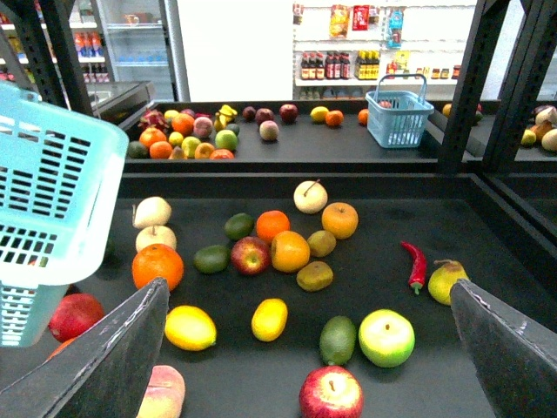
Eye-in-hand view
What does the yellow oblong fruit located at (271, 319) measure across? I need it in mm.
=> It measures about 57 mm.
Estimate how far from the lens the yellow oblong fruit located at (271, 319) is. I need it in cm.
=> 56.7 cm from the camera.
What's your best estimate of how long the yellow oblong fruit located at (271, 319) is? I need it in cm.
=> I'd say 8.0 cm.
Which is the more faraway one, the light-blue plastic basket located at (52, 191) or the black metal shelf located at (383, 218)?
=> The black metal shelf sits farther back.
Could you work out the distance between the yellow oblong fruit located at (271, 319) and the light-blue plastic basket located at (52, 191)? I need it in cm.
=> It's about 40.0 cm.
